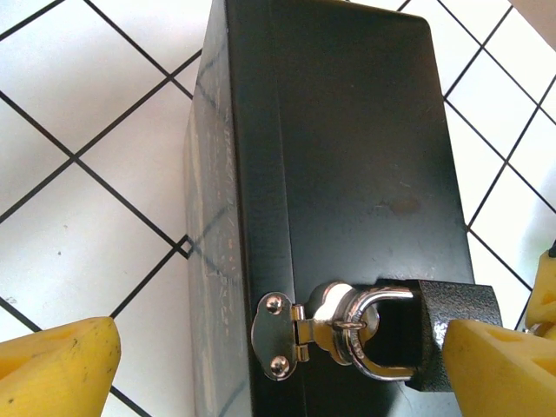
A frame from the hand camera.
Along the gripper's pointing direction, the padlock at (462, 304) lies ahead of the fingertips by 1.2cm.
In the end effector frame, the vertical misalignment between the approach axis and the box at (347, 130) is 4.4cm up.
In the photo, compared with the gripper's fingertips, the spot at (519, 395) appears lower.
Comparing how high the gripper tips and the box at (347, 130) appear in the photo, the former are lower.
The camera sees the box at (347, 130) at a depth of 11.8cm.
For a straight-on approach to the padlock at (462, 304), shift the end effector 5.5cm right and 0.1cm up.
